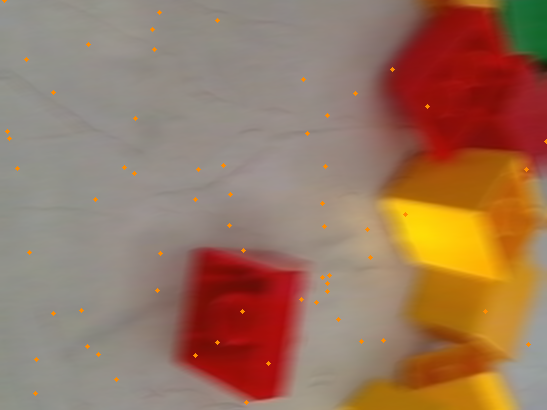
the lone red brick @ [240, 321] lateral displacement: left by 2 centimeters
